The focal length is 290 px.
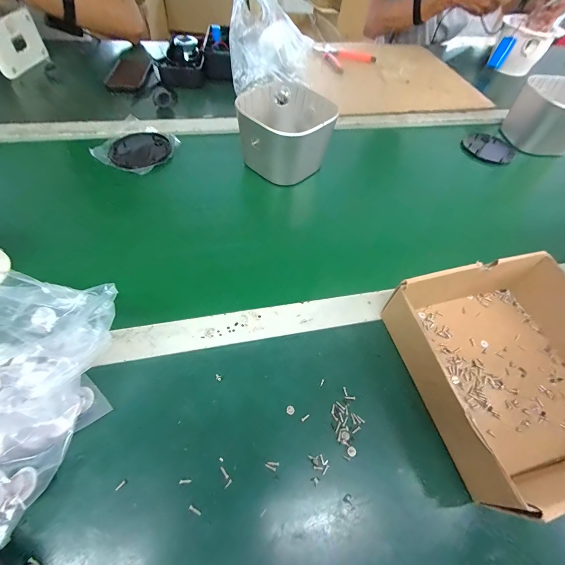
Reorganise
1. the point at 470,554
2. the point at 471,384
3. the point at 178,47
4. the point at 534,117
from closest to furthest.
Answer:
the point at 470,554, the point at 471,384, the point at 534,117, the point at 178,47

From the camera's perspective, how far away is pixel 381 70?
0.725 metres

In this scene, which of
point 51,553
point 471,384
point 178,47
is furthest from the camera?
point 178,47

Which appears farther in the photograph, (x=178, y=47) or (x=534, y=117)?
(x=178, y=47)

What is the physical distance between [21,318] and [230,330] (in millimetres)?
218

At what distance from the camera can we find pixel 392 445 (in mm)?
279

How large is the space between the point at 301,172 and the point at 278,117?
13.2 cm

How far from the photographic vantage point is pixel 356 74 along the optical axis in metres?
0.709

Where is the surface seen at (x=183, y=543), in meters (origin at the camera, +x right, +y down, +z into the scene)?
(-0.080, 0.212, 0.231)

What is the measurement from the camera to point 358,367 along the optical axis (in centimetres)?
32.1

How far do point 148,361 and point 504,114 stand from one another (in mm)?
856

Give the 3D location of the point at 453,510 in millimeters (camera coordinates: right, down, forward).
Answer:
(154, 205, 256)

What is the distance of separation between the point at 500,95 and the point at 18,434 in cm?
122.1

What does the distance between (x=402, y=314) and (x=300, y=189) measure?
1.468ft

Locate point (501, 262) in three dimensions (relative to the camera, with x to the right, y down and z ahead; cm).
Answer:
(24.9, -2.3, 32.5)

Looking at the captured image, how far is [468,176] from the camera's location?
67.2 cm

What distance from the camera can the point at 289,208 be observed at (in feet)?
2.324

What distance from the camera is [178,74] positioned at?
2.082 feet

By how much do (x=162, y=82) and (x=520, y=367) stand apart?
82.1cm

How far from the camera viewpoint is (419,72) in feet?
2.402

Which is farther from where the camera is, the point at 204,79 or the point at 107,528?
the point at 204,79

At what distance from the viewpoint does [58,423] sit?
24.9 cm

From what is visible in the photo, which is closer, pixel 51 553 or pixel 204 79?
pixel 51 553
